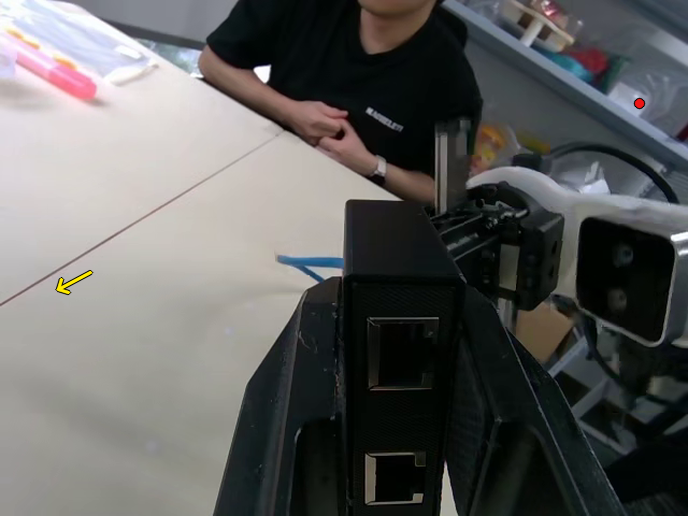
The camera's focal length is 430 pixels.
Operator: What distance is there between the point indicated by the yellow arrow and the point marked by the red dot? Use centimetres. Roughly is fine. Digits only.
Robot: 165
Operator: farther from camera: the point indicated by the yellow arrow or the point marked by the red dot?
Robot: point marked by the red dot
